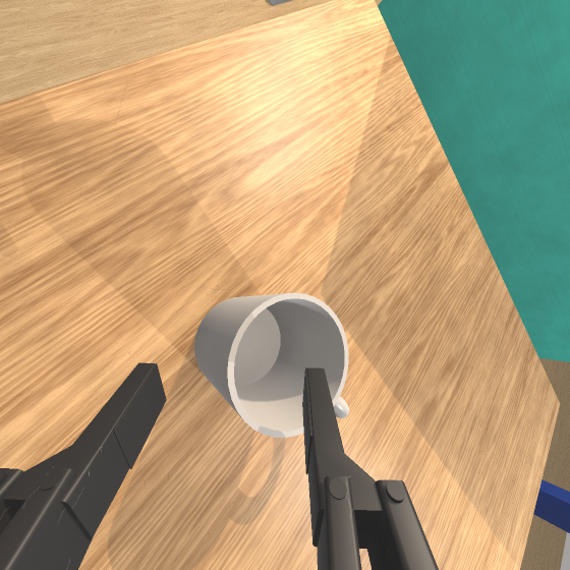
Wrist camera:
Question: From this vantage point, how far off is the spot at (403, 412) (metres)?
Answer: Approximately 0.288 m

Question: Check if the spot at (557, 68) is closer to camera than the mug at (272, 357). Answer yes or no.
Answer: No

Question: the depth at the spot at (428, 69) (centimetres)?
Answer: Approximately 41.3 cm

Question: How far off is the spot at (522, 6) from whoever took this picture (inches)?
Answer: Approximately 12.5 in

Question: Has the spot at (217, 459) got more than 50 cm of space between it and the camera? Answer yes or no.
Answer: No

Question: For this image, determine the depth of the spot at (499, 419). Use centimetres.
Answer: Approximately 39.3 cm

